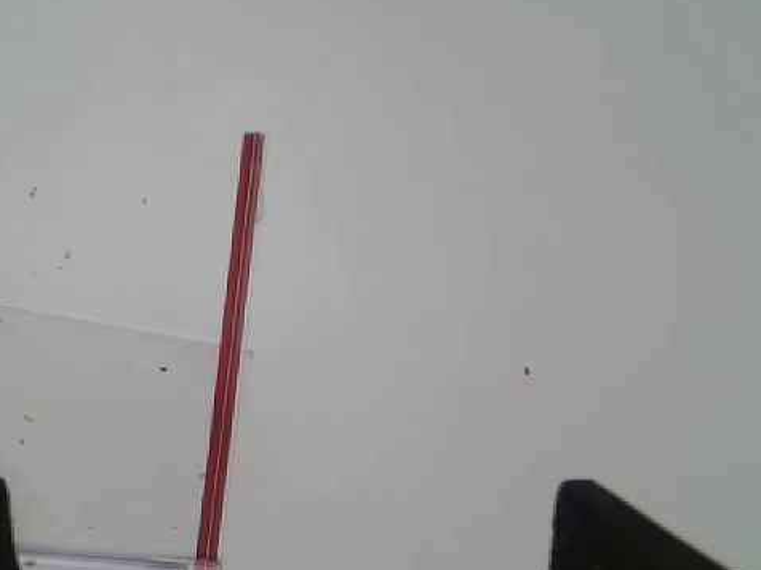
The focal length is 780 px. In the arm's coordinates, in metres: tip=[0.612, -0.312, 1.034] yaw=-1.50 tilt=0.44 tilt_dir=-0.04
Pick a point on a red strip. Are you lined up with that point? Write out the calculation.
Red strip: at (221, 435)
Where the gripper would land: (251, 422)
Gap right in the image ≈ -0.015 m
Gap up in the image ≈ -0.006 m
Image right, in the arm's axes = (cos(yaw), sin(yaw)) = (cos(-1.50), sin(-1.50)) = (0.071, -0.997)
Image up, in the arm's axes = (-sin(yaw), cos(yaw)) = (0.997, 0.071)
Move = gap right × image right + gap up × image up = -0.015 × (0.071, -0.997) + (-0.006) × (0.997, 0.071) = (-0.007, 0.015) m
Goal = tip + move = (0.612, -0.312) + (-0.007, 0.015) = (0.605, -0.297) m
Length of the move = √((-0.007)² + 0.015²) = 0.017 m
Lined up (within 0.02 m)? 0.017 < 0.02, so yes
